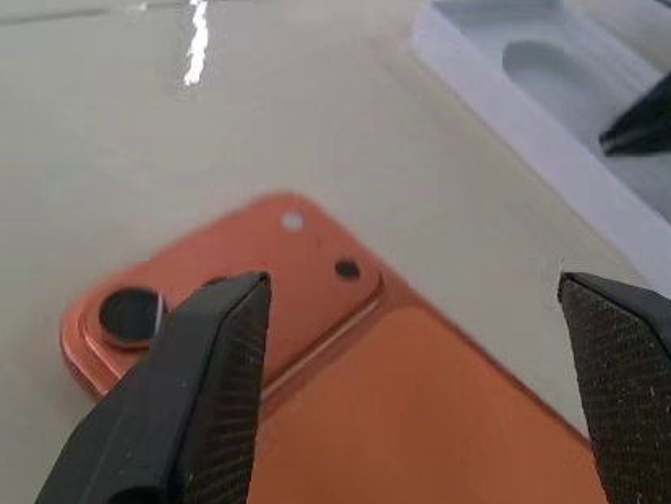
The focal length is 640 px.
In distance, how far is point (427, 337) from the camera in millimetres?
161

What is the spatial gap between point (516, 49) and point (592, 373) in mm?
228

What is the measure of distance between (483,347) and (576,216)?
82 mm

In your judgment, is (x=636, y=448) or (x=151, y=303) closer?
(x=636, y=448)

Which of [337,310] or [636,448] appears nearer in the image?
[636,448]

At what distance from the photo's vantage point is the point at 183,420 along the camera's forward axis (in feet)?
0.215

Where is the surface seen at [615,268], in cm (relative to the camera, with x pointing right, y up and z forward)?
(9.6, -0.6, 21.7)

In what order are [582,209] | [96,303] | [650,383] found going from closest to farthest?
1. [650,383]
2. [96,303]
3. [582,209]

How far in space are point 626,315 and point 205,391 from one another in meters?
0.052

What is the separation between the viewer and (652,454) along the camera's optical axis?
72 millimetres

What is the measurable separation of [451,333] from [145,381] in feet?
0.350

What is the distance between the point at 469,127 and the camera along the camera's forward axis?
0.813 feet

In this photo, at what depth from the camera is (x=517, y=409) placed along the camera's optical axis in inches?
5.97

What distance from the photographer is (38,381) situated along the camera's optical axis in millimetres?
135

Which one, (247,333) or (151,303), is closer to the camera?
(247,333)

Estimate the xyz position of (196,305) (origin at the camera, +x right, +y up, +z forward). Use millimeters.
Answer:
(-18, -7, 86)

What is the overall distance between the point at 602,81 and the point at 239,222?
8.10 inches

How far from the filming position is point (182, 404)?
67 millimetres

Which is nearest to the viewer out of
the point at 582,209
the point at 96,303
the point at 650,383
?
the point at 650,383

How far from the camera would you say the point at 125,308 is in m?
0.142

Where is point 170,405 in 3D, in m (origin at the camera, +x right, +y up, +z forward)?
(-0.017, -0.016, 0.067)

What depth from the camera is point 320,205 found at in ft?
0.638

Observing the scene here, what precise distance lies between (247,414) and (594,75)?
0.266m
